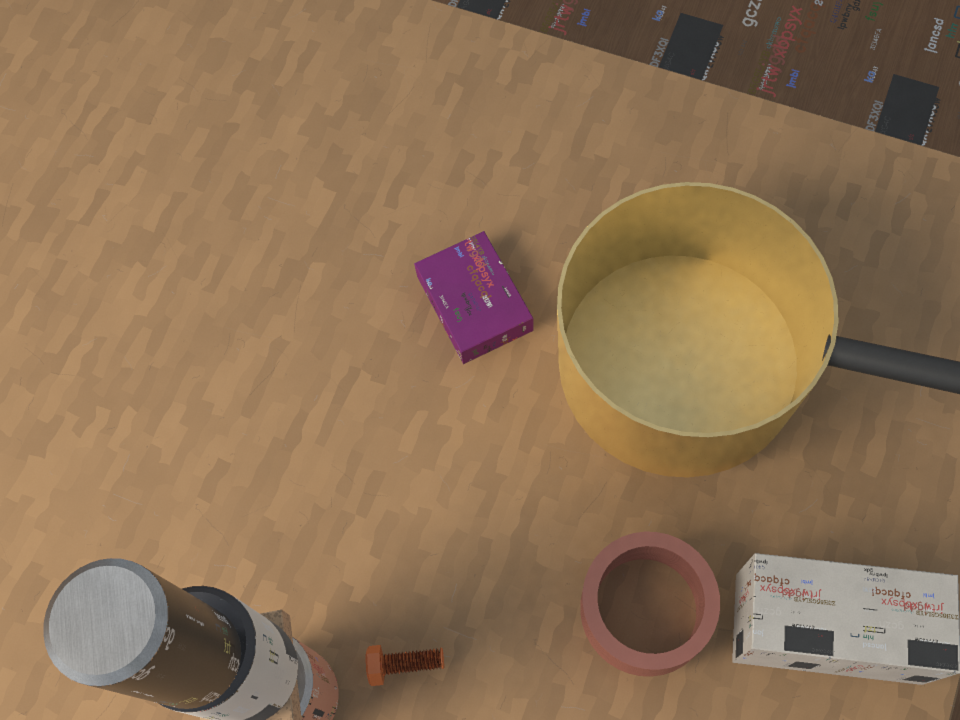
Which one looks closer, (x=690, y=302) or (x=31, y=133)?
(x=690, y=302)

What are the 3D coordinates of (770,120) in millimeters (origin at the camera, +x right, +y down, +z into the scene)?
(256, -211, 998)

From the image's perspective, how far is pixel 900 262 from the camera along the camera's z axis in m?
0.943

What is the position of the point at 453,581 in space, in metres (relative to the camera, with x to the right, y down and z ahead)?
(-0.020, 0.169, 0.865)

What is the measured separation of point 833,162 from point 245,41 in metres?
0.545

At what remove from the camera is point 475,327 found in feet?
2.986

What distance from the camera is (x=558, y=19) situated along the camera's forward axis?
2.118 meters

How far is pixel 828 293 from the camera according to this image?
81.9 centimetres

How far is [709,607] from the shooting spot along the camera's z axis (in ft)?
2.631

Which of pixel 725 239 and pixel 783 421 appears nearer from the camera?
pixel 783 421

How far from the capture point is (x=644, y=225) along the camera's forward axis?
2.937 feet

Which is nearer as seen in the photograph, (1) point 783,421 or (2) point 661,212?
(1) point 783,421

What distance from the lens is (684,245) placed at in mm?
934

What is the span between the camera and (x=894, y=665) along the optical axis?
74.9 cm

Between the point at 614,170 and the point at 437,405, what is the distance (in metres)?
0.262

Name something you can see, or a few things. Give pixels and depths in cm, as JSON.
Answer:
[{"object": "box", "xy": [474, 297], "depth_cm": 92.0}, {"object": "can", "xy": [140, 636], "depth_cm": 47.0}]

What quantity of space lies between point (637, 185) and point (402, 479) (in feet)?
1.071

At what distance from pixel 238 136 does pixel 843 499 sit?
0.603m
